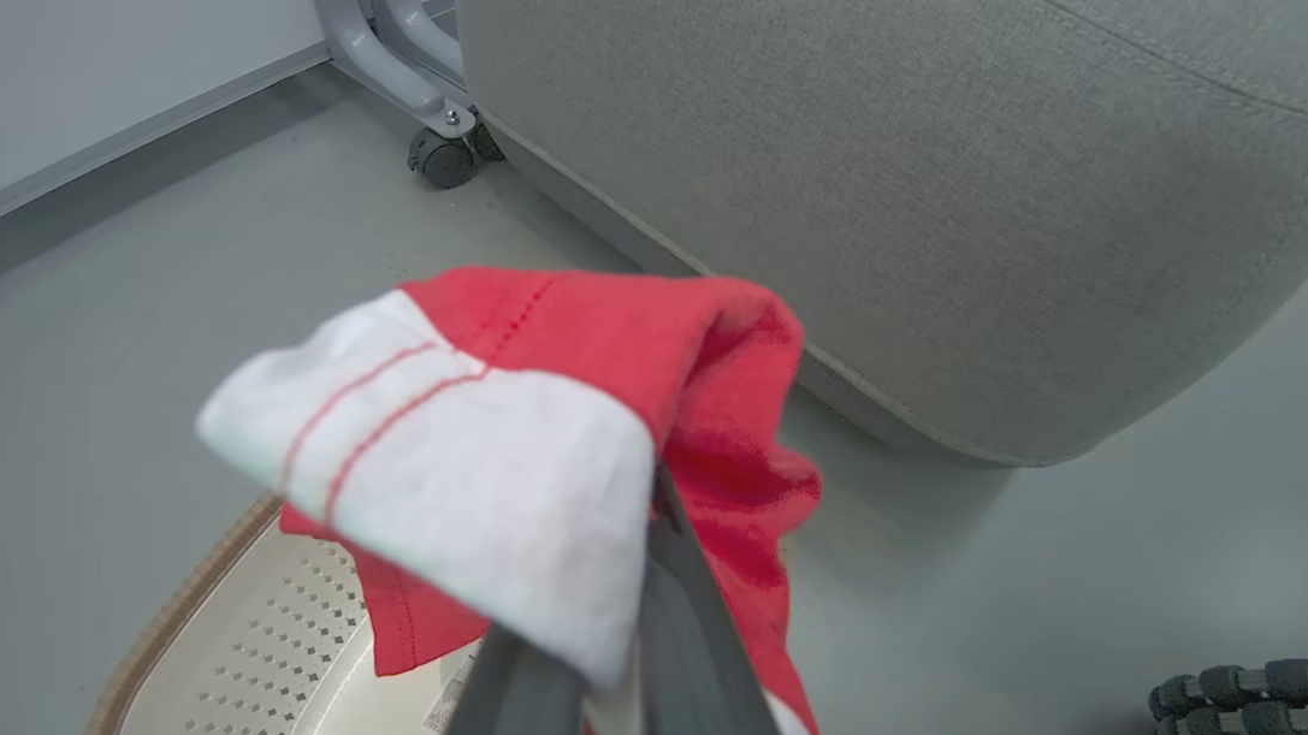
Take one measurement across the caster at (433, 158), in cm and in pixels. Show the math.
Real size ≈ 6.8 cm
Endpoints: (409, 150), (475, 172)
Apparent size = √((475 − 409)² + (172 − 150)²) = 70 px
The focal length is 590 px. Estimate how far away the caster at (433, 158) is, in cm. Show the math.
Distance from the camera = focal length × real size ÷ apparent size = 590 × 6.8 ÷ 70 = 57.3 cm
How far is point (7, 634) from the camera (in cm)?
38.8
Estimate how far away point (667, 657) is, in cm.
6.4
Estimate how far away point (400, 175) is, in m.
0.629
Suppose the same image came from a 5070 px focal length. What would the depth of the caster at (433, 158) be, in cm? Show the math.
Distance from the camera = focal length × real size ÷ apparent size = 5070 × 6.8 ÷ 70 = 492.5 cm
